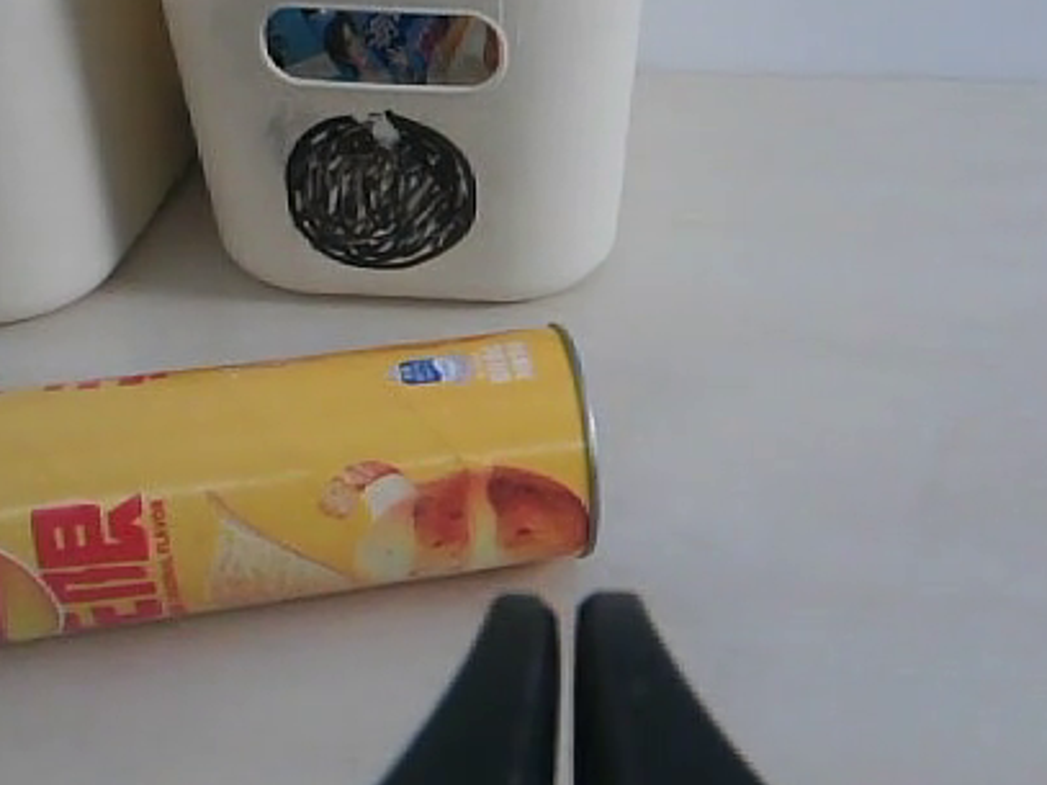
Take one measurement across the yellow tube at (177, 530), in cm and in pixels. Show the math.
Real size ≈ 6.4 cm
Opposite edges: (161, 373), (186, 616)
Size in pixels = sqrt((186 - 161)^2 + (616 - 373)^2) = 244 px
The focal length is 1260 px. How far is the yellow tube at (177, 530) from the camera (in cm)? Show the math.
Depth = focal length * real size / size in pixels = 1260 * 6.4 / 244 = 33.0 cm
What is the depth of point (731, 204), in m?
0.552
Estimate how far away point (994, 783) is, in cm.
31.5
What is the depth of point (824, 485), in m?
0.402
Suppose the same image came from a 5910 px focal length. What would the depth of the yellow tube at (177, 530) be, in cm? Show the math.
Depth = focal length * real size / size in pixels = 5910 * 6.4 / 244 = 155.0 cm
